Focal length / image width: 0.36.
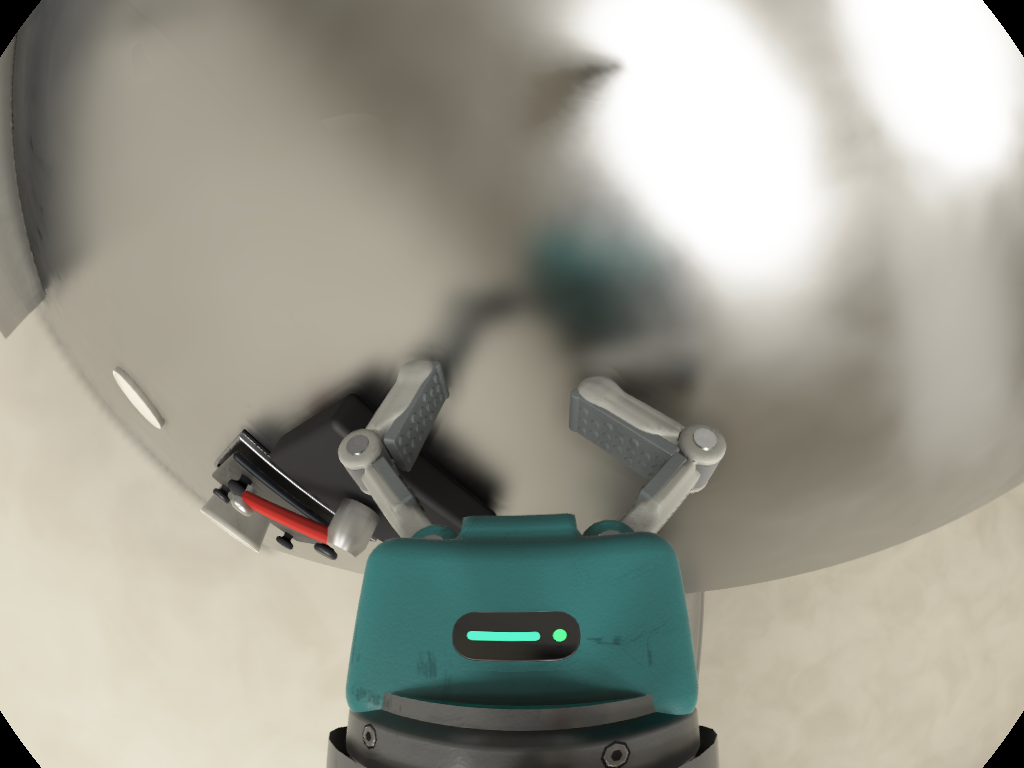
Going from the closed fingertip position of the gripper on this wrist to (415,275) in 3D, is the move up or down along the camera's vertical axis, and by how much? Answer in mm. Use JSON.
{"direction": "up", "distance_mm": 25}

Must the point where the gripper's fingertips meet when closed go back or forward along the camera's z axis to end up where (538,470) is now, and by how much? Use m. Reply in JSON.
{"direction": "forward", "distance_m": 0.026}

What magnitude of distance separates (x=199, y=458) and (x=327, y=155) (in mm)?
496

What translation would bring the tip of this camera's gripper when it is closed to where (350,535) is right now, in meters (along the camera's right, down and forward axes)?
(-0.080, 0.077, 0.033)

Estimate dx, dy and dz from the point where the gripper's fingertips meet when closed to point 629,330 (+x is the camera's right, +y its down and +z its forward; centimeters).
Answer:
(2.7, -0.9, -2.9)

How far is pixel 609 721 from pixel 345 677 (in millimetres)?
1315

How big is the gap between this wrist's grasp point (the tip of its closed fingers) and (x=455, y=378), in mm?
22

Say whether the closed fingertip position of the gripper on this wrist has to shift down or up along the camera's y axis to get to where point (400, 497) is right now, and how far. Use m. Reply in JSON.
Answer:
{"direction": "down", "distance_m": 0.031}

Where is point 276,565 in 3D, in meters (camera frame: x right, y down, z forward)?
(-0.687, 0.529, 0.823)

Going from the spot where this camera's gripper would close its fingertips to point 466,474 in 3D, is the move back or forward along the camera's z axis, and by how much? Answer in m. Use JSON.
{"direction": "forward", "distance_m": 0.043}

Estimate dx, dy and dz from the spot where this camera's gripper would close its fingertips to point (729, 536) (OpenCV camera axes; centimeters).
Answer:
(10.8, 8.2, 3.3)

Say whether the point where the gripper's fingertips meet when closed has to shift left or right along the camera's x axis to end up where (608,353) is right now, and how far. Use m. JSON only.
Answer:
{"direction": "right", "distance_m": 0.023}

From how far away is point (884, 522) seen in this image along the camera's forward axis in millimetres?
119

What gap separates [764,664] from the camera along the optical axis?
159.7cm

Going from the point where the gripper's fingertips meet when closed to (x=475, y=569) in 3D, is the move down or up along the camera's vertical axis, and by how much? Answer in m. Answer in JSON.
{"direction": "down", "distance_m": 0.035}

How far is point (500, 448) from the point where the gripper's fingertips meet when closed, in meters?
0.038

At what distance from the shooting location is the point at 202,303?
0.129 meters

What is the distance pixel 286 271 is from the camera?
0.105 meters

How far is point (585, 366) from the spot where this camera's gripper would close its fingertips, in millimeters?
24

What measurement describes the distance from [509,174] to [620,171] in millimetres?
24
